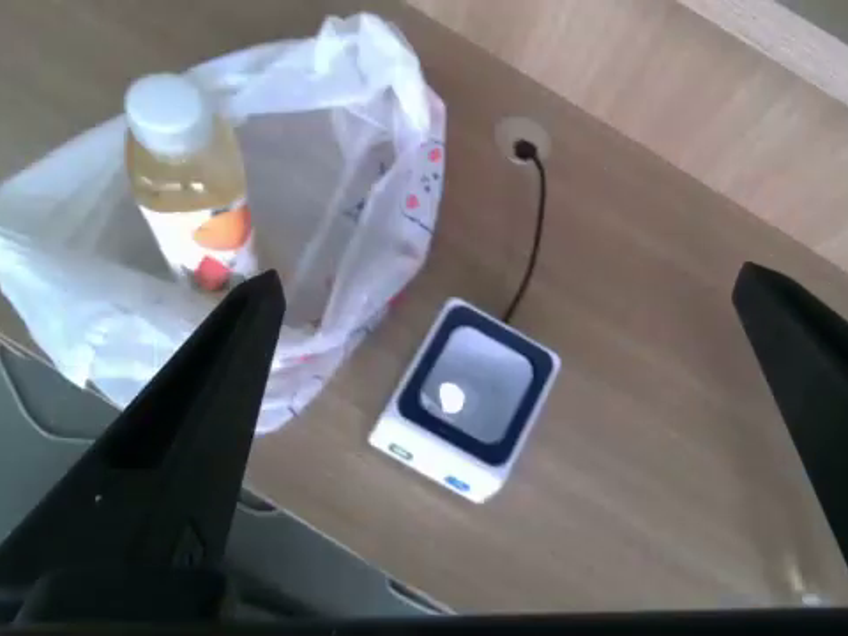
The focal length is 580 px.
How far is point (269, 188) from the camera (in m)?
0.479
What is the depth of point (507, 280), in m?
0.500
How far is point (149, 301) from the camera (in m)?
0.356
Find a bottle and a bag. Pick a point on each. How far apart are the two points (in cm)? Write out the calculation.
Bottle: pixel (182, 147), depth ≈ 30.7 cm
Bag: pixel (331, 106), depth ≈ 47.7 cm
Offset in the image plane ≈ 9.2 cm
Depth offset = 47.7 − 30.7 = 17.0 cm
Straight-line distance = √(offset in the image plane² + depth offset²) = √(9.2² + 17.0²) = 19.3 cm
